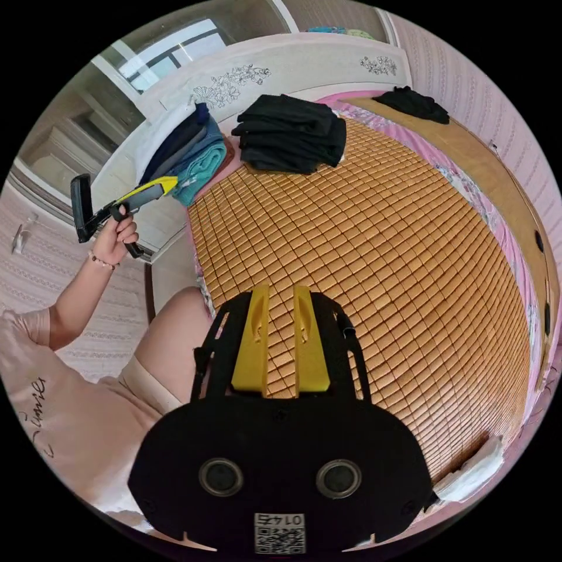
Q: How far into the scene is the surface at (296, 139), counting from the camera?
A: About 16.6 inches from the camera.
